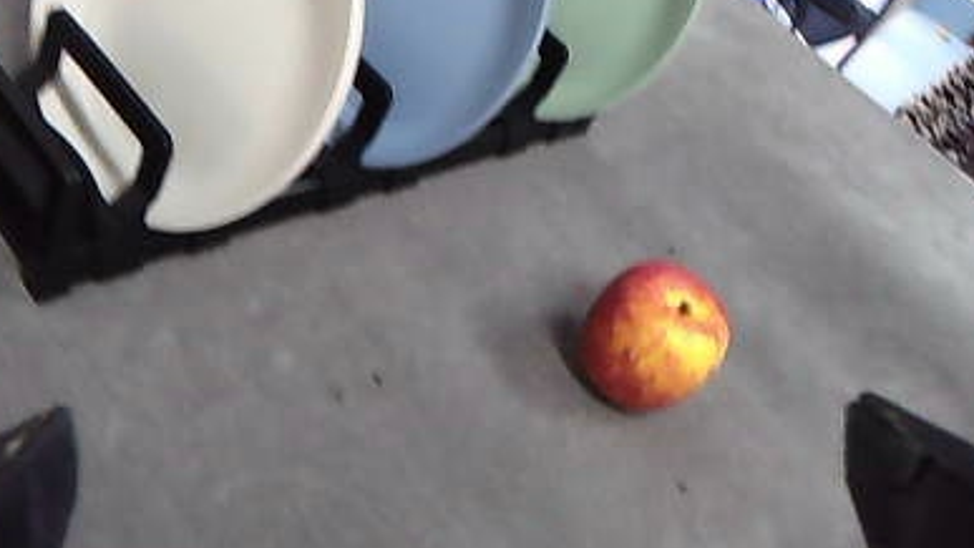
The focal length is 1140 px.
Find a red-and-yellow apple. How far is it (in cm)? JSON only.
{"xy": [655, 343], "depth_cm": 56.8}
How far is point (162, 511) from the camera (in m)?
0.460
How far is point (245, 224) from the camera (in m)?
0.591
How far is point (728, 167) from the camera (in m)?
0.830
